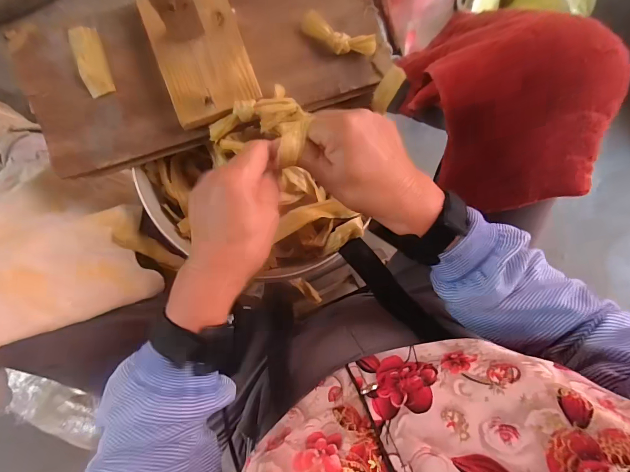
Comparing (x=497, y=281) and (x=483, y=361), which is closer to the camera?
(x=483, y=361)

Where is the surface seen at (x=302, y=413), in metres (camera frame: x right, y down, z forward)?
(-0.010, 0.136, 0.260)

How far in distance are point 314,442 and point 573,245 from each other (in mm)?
779

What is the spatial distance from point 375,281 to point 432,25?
0.572 meters

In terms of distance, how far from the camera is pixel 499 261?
0.856 feet

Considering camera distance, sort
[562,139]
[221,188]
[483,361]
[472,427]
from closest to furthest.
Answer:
[472,427] < [483,361] < [221,188] < [562,139]

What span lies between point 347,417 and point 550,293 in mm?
186

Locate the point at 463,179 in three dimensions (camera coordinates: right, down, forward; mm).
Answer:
(163, -62, 367)

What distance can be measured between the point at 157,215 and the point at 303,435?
0.293 m

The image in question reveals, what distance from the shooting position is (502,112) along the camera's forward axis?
325 mm

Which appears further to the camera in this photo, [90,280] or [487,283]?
[90,280]

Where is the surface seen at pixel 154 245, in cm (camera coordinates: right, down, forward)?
(-20.5, 1.1, 42.4)

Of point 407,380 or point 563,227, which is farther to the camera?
point 563,227

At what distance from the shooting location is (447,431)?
198 millimetres

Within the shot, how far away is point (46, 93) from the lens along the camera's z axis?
35.4 cm

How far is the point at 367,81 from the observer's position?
38.7cm

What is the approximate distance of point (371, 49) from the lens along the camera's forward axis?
37.8cm

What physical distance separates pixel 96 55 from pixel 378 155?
1.108 ft

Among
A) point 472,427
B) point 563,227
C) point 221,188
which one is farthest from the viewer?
point 563,227

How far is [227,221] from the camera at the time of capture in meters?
0.251

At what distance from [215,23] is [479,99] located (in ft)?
0.946

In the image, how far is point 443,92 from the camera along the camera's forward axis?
1.137ft

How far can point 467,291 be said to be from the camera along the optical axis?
278 millimetres
